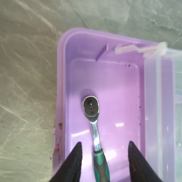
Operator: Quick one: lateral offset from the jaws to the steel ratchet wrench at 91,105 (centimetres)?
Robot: 2.1 cm left
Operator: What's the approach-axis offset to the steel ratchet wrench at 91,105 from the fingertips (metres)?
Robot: around 0.072 m
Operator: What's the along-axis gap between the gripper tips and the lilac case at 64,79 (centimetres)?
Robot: around 3.3 cm
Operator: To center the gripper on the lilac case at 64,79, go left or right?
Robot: left
